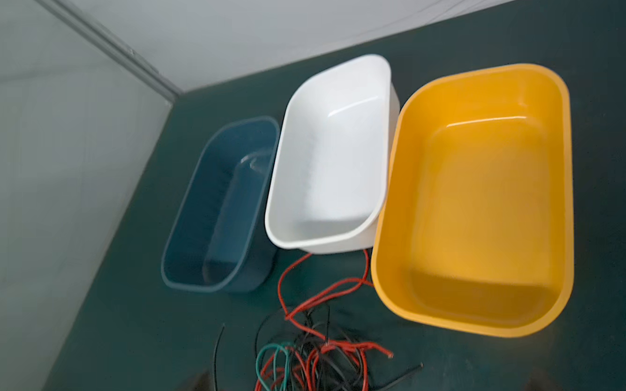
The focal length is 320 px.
Looking through the camera, the spot at (60, 161) is about 72 centimeters away.
In this image, the depth of the spot at (434, 63) is roughly 44 centimeters.
Between the spot at (594, 341) and the spot at (83, 244), the object deeper in the scene is the spot at (83, 244).
In camera coordinates, the spot at (369, 17) has a depth of 53 centimeters.
Of the spot at (476, 311) and the spot at (1, 115), the more remote from the camera is the spot at (1, 115).
A straight line from the spot at (83, 244) to the spot at (476, 311) would be 77 centimeters long.
